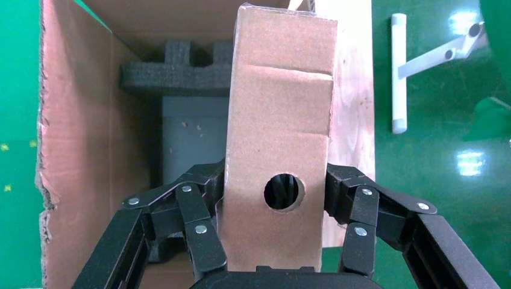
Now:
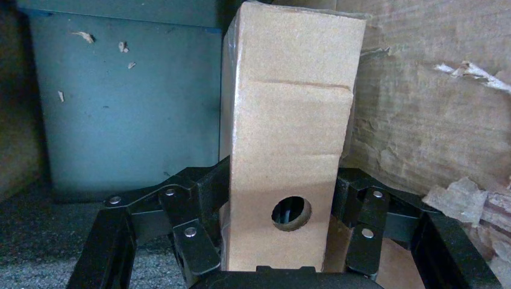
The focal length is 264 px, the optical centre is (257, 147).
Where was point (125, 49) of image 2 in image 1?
[199, 128]
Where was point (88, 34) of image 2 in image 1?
[185, 122]
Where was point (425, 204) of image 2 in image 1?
on the gripper
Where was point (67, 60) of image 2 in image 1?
[175, 134]
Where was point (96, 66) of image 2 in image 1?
[187, 136]
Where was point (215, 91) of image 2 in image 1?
hidden
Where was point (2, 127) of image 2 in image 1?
[143, 165]
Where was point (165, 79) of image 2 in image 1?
[216, 140]
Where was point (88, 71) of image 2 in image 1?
[183, 138]
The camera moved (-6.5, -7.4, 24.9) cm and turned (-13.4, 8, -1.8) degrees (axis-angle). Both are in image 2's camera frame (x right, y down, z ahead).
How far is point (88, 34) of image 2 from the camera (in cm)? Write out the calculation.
Match in image 1: (185, 122)
Lens distortion: small
Without the rotation = (185, 122) rotated by (13.4, -8, 1.8) degrees = (140, 51)
Parallax in x = 140 - 88 = 52 px
Pixels from centre = 140 - 257 = -117 px
Depth = (focal length * move right - pixels from centre * move ahead) / parallax = (264 * (-6.5) - (-117) * 24.9) / 52 = (-1716 - (-2913.3)) / 52 = 1197.3 / 52 = 23.0 cm
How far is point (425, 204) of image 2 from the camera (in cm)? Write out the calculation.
Match in image 1: it moves with the camera, so can't triangulate
Depth: about 10.6 cm
